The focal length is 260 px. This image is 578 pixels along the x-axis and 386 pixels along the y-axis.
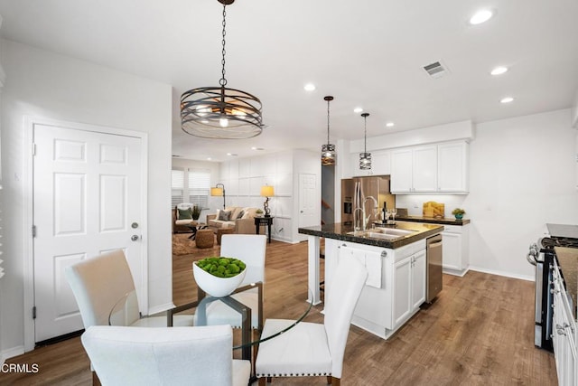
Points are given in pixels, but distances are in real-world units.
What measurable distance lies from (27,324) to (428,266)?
13.0ft

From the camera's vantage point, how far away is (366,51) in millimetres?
2301

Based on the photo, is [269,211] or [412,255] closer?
[412,255]

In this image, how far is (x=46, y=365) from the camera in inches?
81.0

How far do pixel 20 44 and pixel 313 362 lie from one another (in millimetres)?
3335

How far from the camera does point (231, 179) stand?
9.52 m

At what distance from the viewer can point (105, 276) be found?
176 cm

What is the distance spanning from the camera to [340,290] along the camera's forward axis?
5.35 ft

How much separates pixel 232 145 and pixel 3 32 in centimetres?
474

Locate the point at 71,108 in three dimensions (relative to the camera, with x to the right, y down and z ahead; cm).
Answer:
(-202, -79, 241)

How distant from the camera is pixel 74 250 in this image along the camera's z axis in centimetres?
243

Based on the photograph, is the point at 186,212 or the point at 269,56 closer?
the point at 269,56

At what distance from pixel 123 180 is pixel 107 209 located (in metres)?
0.32

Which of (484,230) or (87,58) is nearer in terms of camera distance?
(87,58)

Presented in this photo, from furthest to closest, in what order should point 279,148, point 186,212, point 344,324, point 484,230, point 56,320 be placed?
point 186,212, point 279,148, point 484,230, point 56,320, point 344,324

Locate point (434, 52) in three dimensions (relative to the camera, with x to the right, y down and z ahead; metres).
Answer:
(1.31, -1.25, 2.32)

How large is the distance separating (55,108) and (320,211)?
20.9 feet

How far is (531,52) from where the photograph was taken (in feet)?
7.57

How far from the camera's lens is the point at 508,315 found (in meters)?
2.94

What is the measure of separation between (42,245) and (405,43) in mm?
3590

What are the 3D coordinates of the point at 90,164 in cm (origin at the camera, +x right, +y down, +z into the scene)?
(-192, -27, 251)

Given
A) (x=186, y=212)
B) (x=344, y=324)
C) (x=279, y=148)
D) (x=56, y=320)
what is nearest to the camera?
(x=344, y=324)

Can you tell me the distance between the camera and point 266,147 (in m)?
7.01
